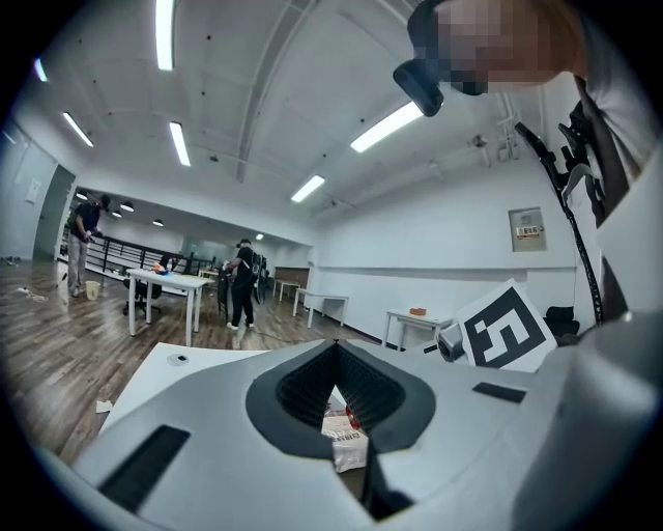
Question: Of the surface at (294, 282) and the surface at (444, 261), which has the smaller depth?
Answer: surface at (444, 261)

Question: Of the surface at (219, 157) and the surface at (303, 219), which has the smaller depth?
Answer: surface at (219, 157)

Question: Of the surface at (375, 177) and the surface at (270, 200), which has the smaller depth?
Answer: surface at (375, 177)

